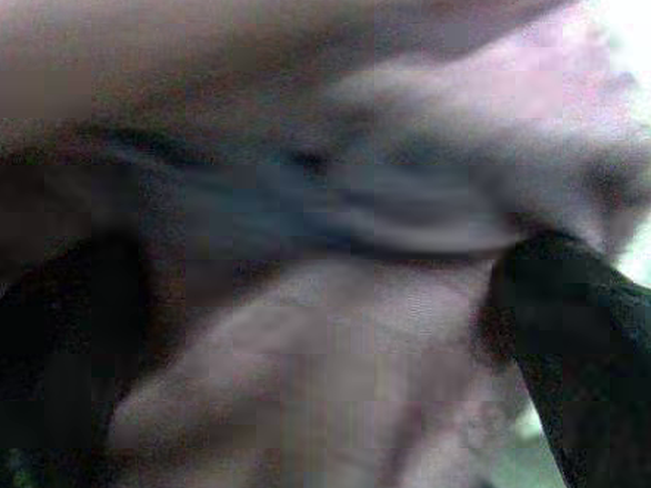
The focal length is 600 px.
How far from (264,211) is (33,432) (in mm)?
43

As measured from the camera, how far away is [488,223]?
9.1 cm

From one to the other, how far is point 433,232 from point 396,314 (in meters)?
0.01

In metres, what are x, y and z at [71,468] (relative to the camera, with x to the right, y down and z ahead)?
(-0.031, 0.027, 0.070)

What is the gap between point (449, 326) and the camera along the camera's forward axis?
98mm

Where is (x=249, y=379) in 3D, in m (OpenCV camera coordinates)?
(-0.012, 0.021, 0.091)

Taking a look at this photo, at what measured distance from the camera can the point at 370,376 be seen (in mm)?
95

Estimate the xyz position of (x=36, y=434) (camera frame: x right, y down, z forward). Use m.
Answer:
(-0.031, 0.020, 0.062)

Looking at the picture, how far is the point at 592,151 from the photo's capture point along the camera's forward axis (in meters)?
0.09

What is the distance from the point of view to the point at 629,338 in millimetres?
69

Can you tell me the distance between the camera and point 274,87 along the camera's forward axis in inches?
2.85

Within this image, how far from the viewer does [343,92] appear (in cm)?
7.5

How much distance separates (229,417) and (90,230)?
0.116 feet

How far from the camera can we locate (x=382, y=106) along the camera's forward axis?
0.255 ft

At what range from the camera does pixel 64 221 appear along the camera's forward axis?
0.287ft

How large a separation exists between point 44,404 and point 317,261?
44mm

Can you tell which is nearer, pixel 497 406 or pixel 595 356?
pixel 595 356

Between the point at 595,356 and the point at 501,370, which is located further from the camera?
the point at 501,370

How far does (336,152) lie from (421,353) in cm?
3.7

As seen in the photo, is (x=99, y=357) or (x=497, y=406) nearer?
(x=99, y=357)
